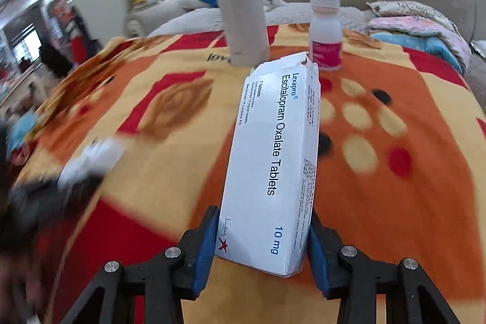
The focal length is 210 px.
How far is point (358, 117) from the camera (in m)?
0.203
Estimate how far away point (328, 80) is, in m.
0.253
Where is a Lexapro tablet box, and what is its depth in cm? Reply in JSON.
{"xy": [275, 160], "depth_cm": 10.0}
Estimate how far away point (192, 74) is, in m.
0.320
